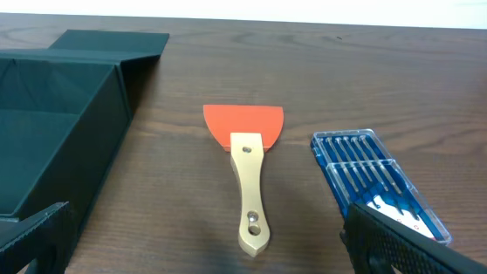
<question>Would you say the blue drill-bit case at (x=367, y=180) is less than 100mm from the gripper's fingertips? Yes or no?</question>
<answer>No.</answer>
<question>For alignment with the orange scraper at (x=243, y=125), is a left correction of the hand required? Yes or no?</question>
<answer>No.</answer>
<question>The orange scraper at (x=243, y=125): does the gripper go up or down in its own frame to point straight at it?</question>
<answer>Down.</answer>
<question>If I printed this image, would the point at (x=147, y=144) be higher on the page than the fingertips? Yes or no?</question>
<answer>Yes.</answer>
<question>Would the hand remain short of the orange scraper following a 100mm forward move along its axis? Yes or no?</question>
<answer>Yes.</answer>
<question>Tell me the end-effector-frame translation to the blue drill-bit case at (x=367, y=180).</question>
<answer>155mm right; 93mm down; 154mm forward.</answer>
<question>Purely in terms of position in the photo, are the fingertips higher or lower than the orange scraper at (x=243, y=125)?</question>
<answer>Lower.</answer>
